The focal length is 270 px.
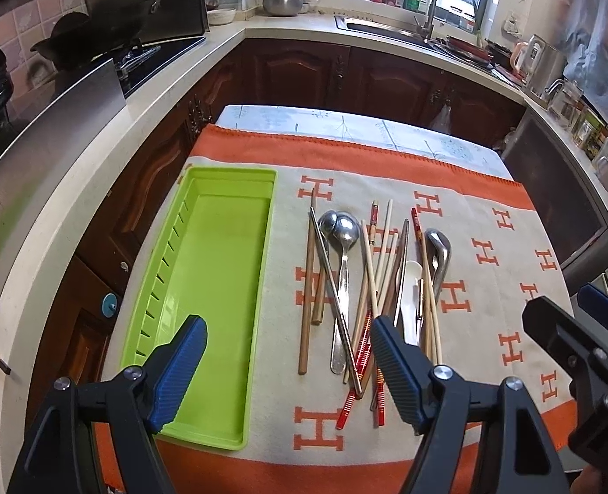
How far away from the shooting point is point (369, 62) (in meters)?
0.724

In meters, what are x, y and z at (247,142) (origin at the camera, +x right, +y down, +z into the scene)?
(-0.092, -0.172, 0.416)

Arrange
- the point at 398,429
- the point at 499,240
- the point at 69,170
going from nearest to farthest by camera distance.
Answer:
the point at 398,429
the point at 69,170
the point at 499,240

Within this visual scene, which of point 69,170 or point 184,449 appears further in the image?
point 69,170

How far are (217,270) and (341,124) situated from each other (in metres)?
0.378

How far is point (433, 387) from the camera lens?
0.234 feet

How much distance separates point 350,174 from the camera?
1.301 ft

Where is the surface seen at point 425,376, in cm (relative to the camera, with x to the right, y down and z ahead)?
(4.1, 4.3, 7.6)

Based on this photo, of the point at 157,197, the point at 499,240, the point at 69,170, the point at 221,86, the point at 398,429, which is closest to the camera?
the point at 398,429

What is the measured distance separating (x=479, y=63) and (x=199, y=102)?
3.625 ft

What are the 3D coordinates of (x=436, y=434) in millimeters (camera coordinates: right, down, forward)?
(35, 48, 50)

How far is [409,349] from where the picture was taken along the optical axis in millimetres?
91

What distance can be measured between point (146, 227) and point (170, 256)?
195mm

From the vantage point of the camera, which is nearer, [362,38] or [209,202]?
[209,202]

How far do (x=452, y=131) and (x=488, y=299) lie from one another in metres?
0.868

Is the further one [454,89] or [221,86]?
[454,89]

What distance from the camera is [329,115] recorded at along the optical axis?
506 mm

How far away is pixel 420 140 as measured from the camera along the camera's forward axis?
0.495m

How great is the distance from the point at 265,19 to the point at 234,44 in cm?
34.0

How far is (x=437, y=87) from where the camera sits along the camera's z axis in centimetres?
75.7

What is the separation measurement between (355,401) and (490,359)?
18.4cm

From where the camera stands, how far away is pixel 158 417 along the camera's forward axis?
2.26 inches

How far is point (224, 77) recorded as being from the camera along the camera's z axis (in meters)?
0.643
